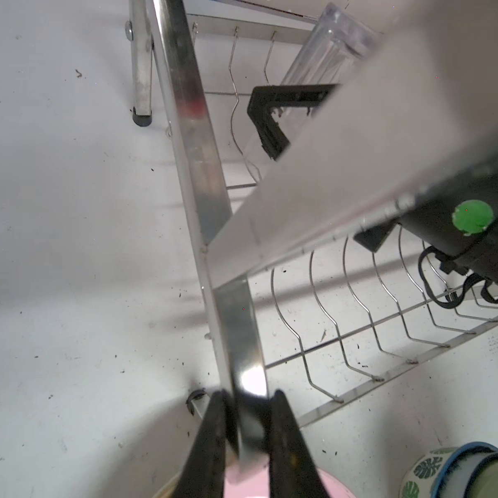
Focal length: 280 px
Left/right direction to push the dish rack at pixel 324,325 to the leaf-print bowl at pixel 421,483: right.
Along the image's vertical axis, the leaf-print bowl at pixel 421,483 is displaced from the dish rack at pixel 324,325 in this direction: down.
